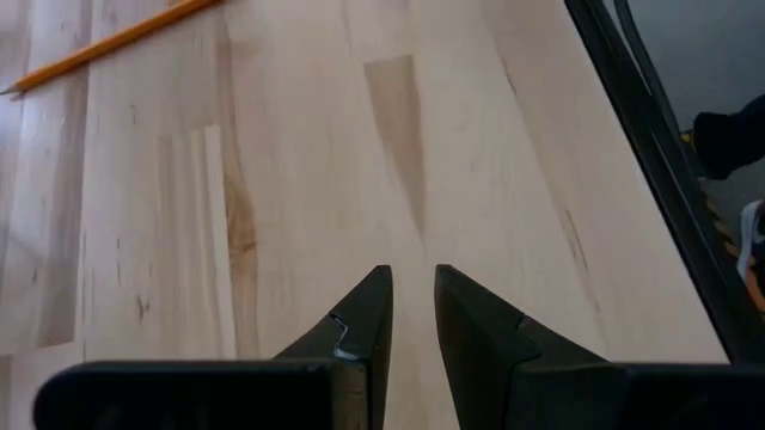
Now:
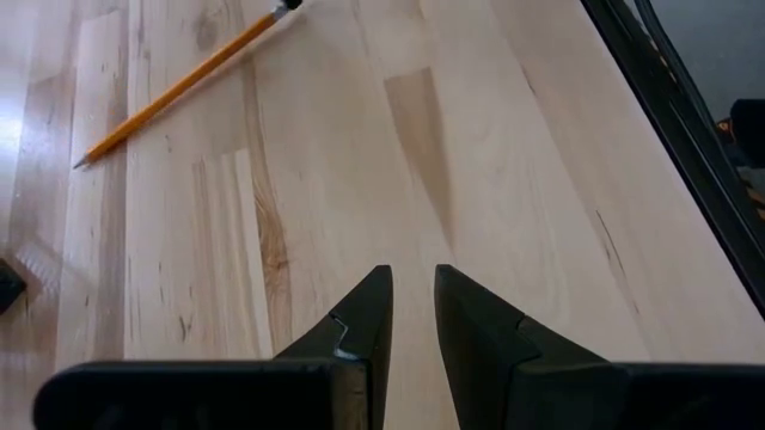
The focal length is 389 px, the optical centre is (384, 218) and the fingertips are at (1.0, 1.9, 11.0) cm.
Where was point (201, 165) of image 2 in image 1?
[168, 139]
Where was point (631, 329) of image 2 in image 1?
[592, 324]
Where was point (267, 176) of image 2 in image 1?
[238, 154]
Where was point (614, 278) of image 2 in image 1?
[579, 277]
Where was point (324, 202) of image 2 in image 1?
[296, 184]
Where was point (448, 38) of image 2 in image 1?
[432, 26]
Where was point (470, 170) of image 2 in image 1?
[445, 161]
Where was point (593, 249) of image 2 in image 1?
[561, 247]
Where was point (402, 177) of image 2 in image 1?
[376, 164]
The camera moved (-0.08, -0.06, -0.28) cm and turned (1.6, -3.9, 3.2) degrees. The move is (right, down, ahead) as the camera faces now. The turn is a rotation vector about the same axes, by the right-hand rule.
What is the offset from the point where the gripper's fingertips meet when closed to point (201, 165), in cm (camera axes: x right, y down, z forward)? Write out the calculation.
Same point in image 1: (168, 139)
Lens distortion: small
With the camera's turn undone = (168, 139) rotated by (-1.6, 3.9, -3.2) degrees = (199, 164)
Disparity in x = 199 − 201 = -2 px, too small to triangulate
Depth ≈ 25.7 cm
Right of the camera = (x − centre x) × depth / focal length = (201 − 384) × 25.7 / 389 = -12.1 cm
Down from the camera = (y − centre y) × depth / focal length = (165 − 218) × 25.7 / 389 = -3.5 cm
Offset = (right, down, depth) − fingertips = (-12.1, -3.5, 25.7) − (1.0, 1.9, 11.0) = (-13.1, -5.4, 14.7) cm
Between the fingers? no
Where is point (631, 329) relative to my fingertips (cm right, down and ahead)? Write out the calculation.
Same point in image 1: (592, 324)
Lens distortion: small
With the camera's turn undone = (592, 324) rotated by (-1.6, 3.9, -3.2) degrees = (636, 327)
Disparity in x = 636 − 631 = 5 px, too small to triangulate
Depth ≈ 19.2 cm
Right of the camera ≈ 12.4 cm
Down from the camera ≈ 5.6 cm
Offset = (right, down, depth) − fingertips = (12.4, 5.6, 19.2) − (1.0, 1.9, 11.0) = (11.4, 3.7, 8.2) cm
Between the fingers? no
